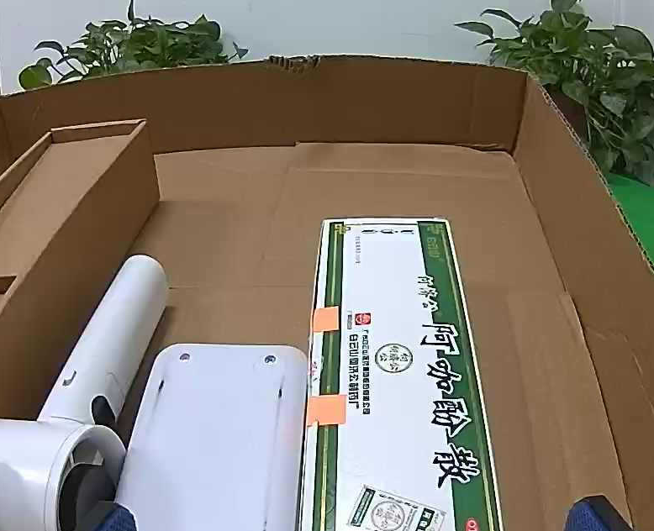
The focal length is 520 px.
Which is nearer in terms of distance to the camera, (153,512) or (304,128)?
(153,512)

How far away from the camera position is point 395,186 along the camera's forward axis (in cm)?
33.8

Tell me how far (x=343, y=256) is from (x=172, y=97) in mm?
225

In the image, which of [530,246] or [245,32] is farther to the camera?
[245,32]

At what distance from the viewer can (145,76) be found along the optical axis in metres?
0.37

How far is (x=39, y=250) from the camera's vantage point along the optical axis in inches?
8.37

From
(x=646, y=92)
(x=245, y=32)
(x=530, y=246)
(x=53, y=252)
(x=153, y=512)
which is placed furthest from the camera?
(x=245, y=32)

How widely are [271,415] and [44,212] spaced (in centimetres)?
18.1

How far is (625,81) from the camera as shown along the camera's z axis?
0.81 m

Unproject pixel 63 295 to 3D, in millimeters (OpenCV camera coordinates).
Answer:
(-130, 10, 230)

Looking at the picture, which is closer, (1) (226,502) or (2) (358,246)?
(1) (226,502)

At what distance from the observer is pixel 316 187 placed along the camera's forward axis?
34.2 centimetres

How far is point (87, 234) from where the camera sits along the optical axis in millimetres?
254

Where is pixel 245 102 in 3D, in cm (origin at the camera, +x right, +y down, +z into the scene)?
(-6.2, -12.6, 37.7)

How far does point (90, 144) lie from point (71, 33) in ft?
3.94

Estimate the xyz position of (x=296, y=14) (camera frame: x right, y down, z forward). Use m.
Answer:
(-0.077, -0.608, 1.135)

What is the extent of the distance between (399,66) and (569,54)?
709mm

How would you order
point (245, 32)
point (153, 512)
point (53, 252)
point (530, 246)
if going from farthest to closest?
point (245, 32) → point (530, 246) → point (53, 252) → point (153, 512)

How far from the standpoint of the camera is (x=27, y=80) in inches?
34.74

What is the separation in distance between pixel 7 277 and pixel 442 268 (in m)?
0.21

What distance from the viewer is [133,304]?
23.0 cm

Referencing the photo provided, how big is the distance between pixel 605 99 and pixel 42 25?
55.74 inches

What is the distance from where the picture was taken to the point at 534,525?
0.16m
